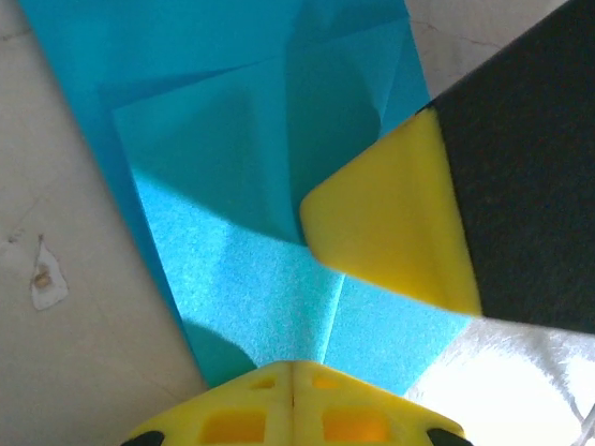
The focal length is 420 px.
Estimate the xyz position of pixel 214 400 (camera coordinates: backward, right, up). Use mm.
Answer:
(-73, -14, -31)

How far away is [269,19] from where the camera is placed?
0.298ft

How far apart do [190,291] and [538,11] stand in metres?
0.172

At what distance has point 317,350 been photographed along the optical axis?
0.099 meters

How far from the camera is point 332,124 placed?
0.333 ft

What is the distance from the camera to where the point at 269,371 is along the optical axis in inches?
3.31

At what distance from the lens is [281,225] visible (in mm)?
92

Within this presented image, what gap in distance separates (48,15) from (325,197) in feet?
0.187

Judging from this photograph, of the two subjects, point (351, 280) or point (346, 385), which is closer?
point (346, 385)

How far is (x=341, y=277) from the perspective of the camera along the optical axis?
102mm

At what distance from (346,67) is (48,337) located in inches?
3.39

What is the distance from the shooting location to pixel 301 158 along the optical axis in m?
0.096

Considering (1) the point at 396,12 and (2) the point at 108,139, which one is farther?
(1) the point at 396,12

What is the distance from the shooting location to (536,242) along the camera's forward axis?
62 mm

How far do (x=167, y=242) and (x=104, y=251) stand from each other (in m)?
0.011

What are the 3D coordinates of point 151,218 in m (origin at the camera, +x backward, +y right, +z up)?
(-0.075, -0.026, 0.001)

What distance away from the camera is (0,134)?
0.063 meters

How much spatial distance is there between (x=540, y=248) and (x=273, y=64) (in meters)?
0.063

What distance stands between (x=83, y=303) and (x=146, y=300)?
0.011 meters

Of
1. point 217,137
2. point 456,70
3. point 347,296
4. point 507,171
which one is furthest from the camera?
point 456,70

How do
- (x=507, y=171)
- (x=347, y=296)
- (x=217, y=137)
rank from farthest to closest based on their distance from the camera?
(x=347, y=296), (x=217, y=137), (x=507, y=171)

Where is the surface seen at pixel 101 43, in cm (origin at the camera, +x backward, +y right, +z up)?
(-7.0, -3.3, 3.0)
